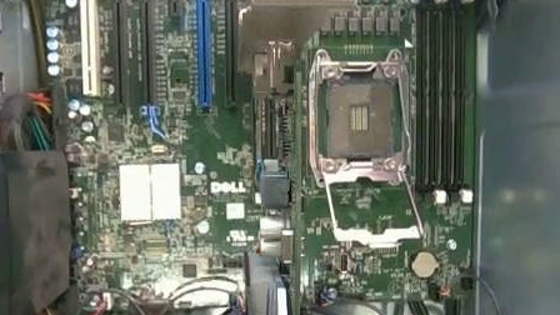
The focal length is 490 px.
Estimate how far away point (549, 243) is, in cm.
29.2
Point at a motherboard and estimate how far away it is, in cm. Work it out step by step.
Pixel: (319, 156)
Edges: (55, 104), (473, 92)
Apparent size = √((473 − 55)² + (104 − 92)²) = 418 px
True size ≈ 31.1 cm
Depth = focal length × true size / apparent size = 490 × 31.1 / 418 = 36.5 cm
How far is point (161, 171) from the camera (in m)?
0.364
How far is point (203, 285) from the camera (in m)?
0.377
